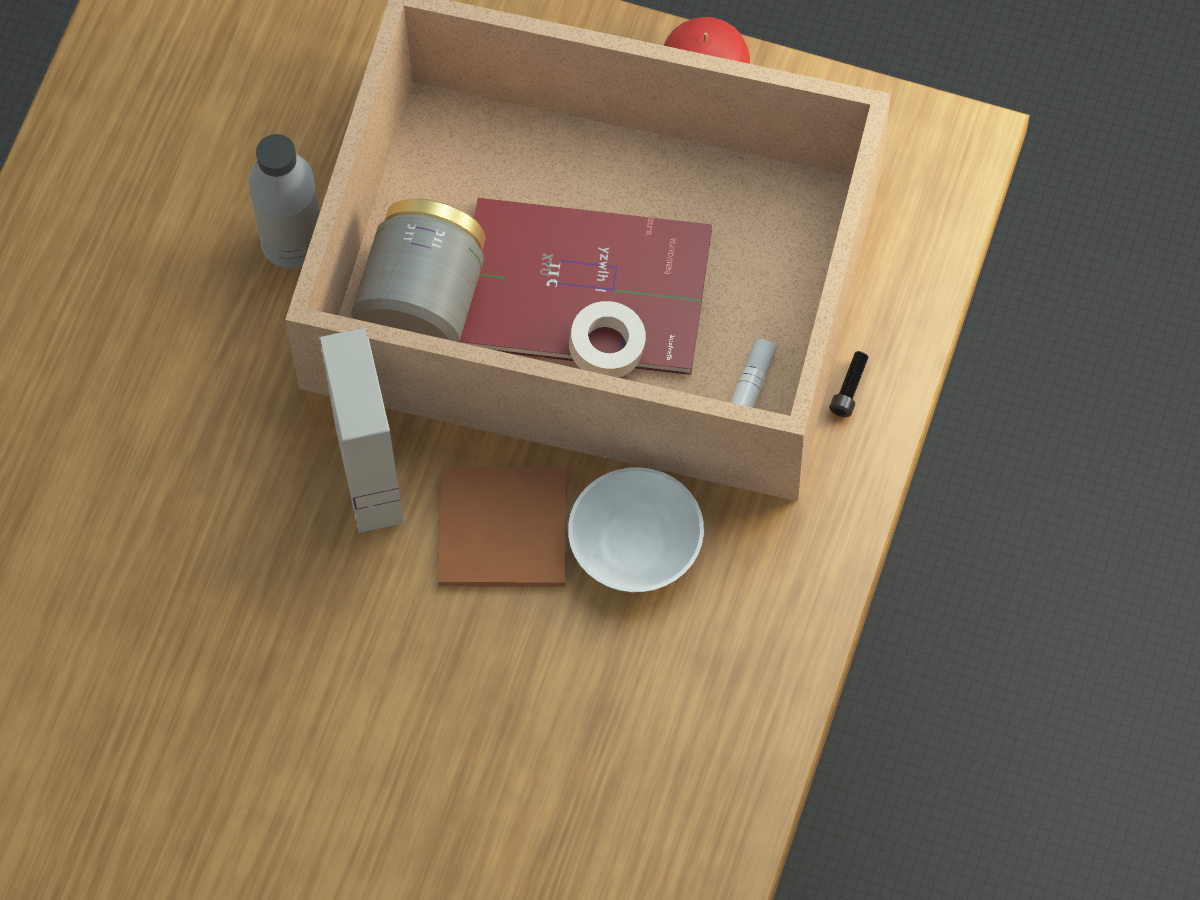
1. What is the depth value of the box at pixel [362, 429]?
A) 1.74 meters
B) 4.27 meters
C) 1.11 meters
D) 2.72 meters
D)
2. does the battery at pixel [754, 373] sit further than 2 meters away from the lens
A) Yes
B) No
A)
3. how about the bottle at pixel [283, 201], is it farther than 1.3 meters from the camera
A) No
B) Yes
B)
4. Report the depth value at point [167, 732].
A) 1.61 meters
B) 2.80 meters
B)
5. Estimate how far from the lens point [481, 557] is.
A) 12.98 meters
B) 6.08 meters
C) 2.85 meters
D) 27.68 meters
C)
6. Estimate how far the battery at pixel [754, 373] lies from the bottle at pixel [283, 201] in the physical scene.
A) 0.14 meters
B) 0.27 meters
C) 0.39 meters
D) 0.20 meters
C)
7. Compute the depth of point [388, 511] in camera coordinates.
A) 2.85 meters
B) 7.56 meters
C) 4.64 meters
A)
8. What distance is point [658, 480] from the camera at?
A) 2.86 meters
B) 5.28 meters
C) 1.55 meters
A)
